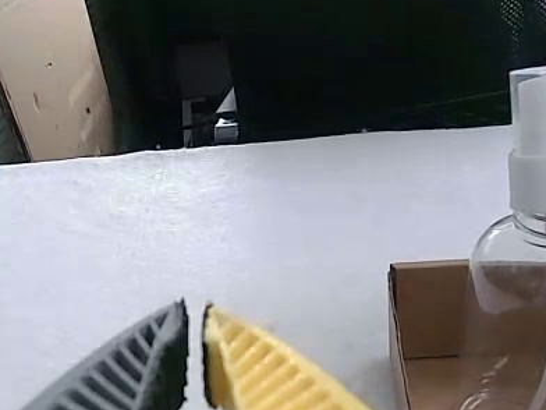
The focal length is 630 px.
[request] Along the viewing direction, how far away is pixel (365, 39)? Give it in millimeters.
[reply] 617 millimeters
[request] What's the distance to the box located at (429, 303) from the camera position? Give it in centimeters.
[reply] 28.7 centimeters
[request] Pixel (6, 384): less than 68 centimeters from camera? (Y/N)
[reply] Y
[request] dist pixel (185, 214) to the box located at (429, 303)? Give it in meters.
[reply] 0.199 meters
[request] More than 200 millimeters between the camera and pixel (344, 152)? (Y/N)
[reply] Y
